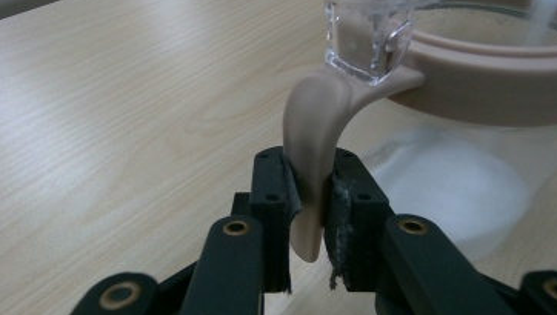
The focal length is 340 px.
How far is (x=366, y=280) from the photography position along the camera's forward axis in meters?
0.078

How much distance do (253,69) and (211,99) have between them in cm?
4.5

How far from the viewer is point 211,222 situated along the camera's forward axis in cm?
16.0

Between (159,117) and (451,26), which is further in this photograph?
(159,117)

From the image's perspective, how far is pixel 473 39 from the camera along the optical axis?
0.117 meters

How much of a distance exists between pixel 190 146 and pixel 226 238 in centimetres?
14.2

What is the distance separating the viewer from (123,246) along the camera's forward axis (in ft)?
0.505

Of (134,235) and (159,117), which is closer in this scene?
(134,235)

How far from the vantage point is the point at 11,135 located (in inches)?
8.62

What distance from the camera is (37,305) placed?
5.42 inches

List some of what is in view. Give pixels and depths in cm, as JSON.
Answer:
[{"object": "jar", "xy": [491, 59], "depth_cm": 6.1}]

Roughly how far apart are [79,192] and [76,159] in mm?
30

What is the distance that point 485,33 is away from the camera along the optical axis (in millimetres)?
112

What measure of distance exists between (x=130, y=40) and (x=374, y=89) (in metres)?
0.307

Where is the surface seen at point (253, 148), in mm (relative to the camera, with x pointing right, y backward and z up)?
(-15, -194, 5)

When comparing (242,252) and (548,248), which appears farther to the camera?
(548,248)

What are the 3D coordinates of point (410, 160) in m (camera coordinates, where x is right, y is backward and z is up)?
(0.070, -0.179, -0.002)

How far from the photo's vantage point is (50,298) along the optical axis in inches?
5.48
